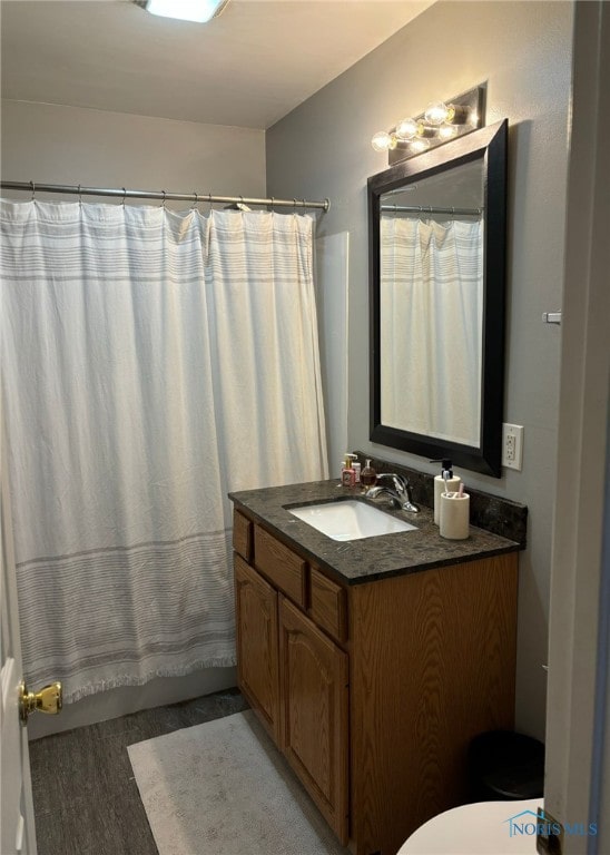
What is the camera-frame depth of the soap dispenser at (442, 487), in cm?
193.7
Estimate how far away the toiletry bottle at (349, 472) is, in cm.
245.1
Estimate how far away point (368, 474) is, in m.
2.385
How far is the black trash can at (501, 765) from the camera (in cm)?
166.3
